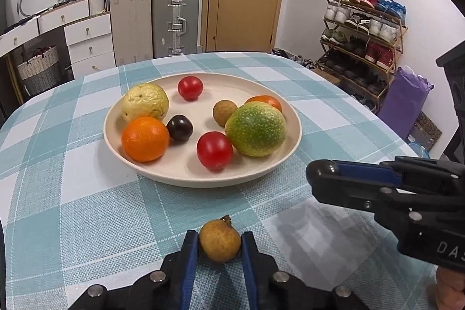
### 2 inches of clearance, enough for the small brown longan? Return a boolean.
True

### Which object, the small brown longan or the shoe rack, has more distance to the camera?
The shoe rack.

